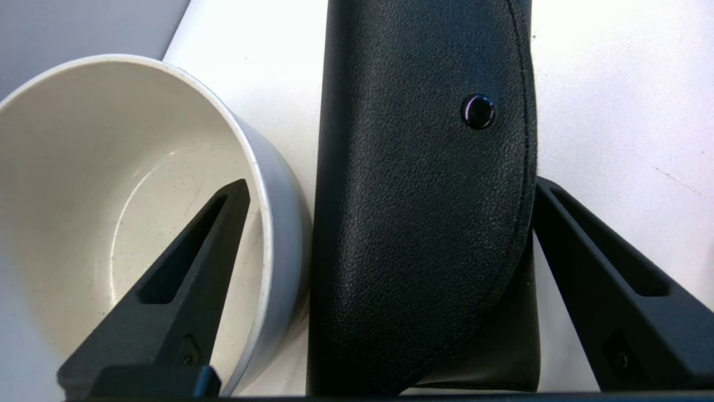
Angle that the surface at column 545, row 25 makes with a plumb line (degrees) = 90
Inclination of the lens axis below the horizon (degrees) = 74
